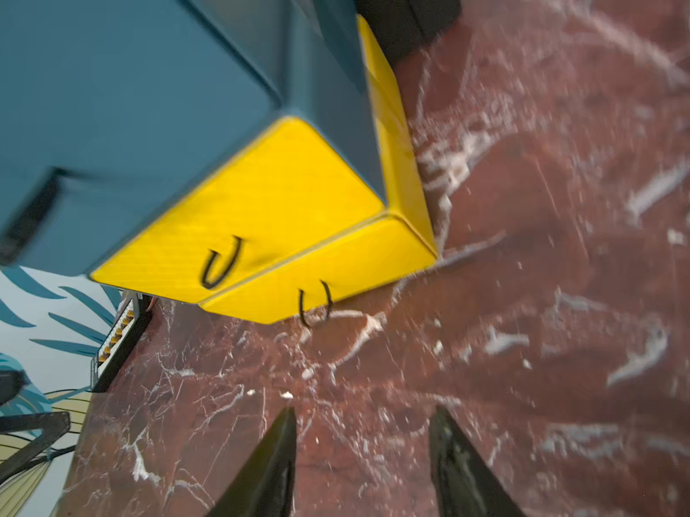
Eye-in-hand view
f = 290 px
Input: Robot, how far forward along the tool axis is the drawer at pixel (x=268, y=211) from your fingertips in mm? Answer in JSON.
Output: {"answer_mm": 78}
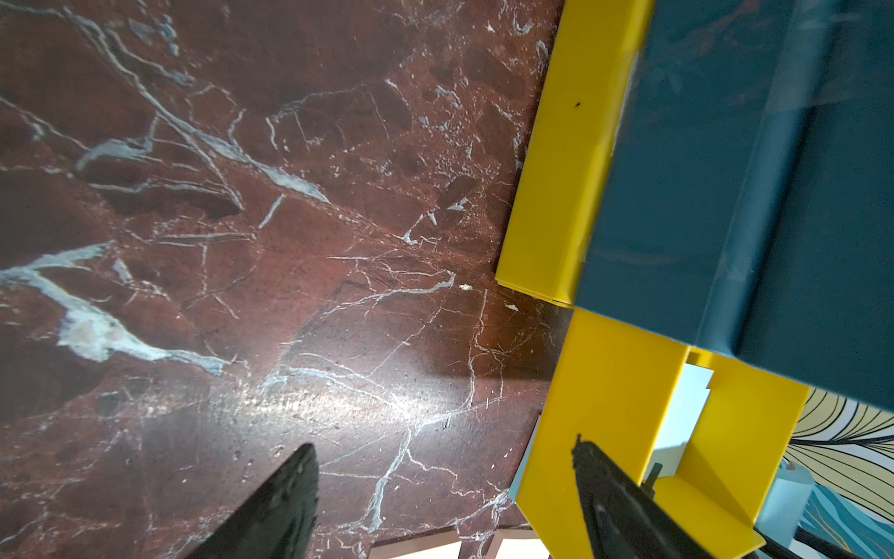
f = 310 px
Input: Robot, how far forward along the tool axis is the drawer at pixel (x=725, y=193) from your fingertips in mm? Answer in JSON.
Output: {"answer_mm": 61}
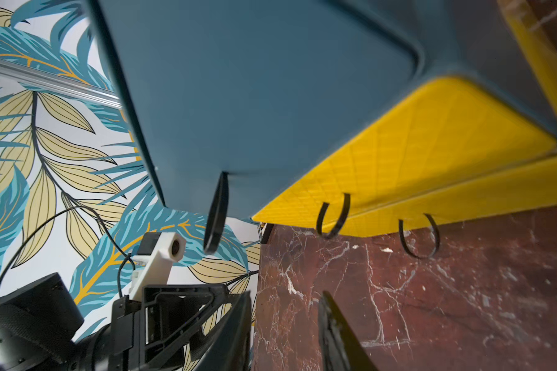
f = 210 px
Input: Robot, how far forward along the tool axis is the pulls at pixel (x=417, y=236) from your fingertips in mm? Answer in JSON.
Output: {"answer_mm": 97}
